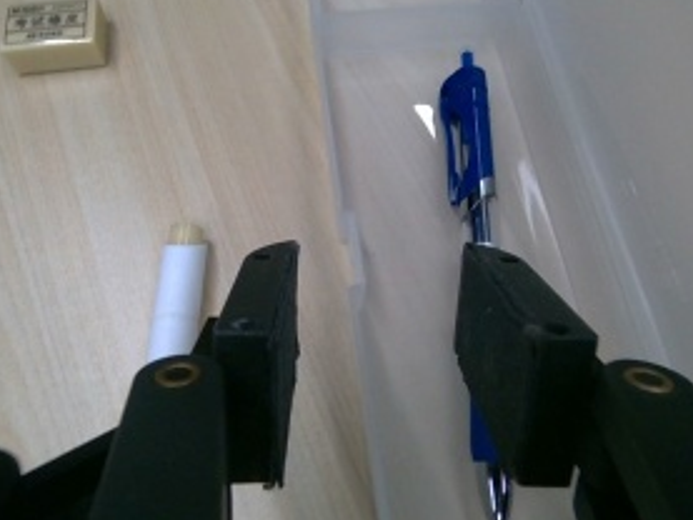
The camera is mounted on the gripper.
The blue ballpoint pen at pixel (469,133) lies at roughly 0.174m from the camera.
The distance between the lens and pixel (521,193) is 0.179m.
The distance from the camera to pixel (173,158) is 0.178m.
Along the camera's viewing axis, pixel (539,221) is 0.176m out.
Along the camera's viewing axis, pixel (611,451) is 0.064m out.
Ranking pixel (221,43) and pixel (158,256) by depth, the farther comes out as pixel (221,43).
